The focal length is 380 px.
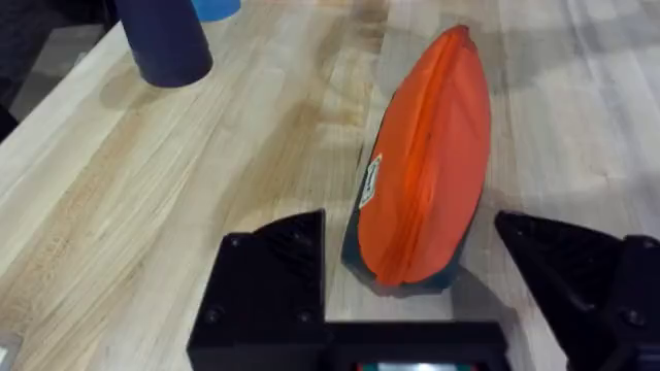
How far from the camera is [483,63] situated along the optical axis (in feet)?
1.35

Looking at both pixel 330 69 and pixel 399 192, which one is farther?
pixel 330 69

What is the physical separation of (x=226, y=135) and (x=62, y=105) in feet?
0.56

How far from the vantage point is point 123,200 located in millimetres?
302

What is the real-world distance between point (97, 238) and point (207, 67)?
0.672 feet

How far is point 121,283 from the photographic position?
0.857 ft

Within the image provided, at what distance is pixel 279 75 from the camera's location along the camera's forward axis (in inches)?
15.57

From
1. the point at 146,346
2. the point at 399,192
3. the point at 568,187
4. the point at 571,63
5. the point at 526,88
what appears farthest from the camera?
the point at 571,63

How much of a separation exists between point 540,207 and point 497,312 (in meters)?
0.10

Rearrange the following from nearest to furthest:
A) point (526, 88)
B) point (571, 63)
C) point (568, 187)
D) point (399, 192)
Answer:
point (399, 192) → point (568, 187) → point (526, 88) → point (571, 63)

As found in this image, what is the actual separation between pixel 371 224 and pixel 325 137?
140 millimetres

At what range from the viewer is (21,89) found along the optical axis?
149.2cm

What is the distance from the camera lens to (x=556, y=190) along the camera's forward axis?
1.029ft

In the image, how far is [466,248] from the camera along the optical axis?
280 millimetres

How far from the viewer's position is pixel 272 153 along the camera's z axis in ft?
1.09

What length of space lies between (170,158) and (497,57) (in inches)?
14.17

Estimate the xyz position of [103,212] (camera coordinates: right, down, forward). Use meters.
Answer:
(-0.176, 0.018, 0.295)

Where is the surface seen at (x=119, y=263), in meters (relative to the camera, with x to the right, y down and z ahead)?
(-0.150, 0.053, 0.270)

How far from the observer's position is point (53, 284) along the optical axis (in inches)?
10.25

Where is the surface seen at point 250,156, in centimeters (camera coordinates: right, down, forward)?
(-6.8, -2.9, 33.0)

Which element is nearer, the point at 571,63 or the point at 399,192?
the point at 399,192

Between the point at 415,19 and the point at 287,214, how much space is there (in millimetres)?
316

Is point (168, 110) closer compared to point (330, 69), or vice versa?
point (168, 110)
